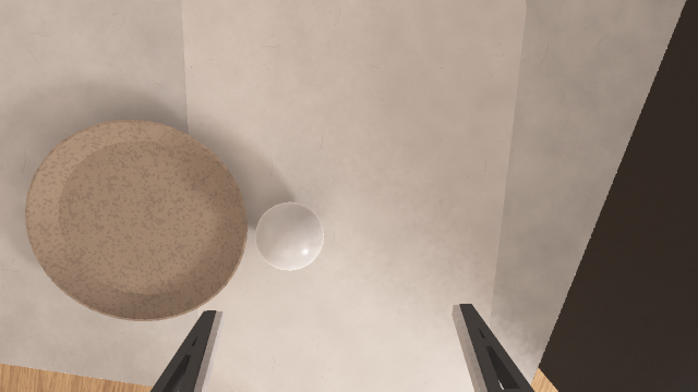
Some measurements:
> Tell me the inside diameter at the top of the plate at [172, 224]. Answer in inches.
7.8
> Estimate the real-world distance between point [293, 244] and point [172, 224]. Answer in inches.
5.3
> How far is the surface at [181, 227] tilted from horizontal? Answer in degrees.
0
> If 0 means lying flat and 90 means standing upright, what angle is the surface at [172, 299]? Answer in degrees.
36
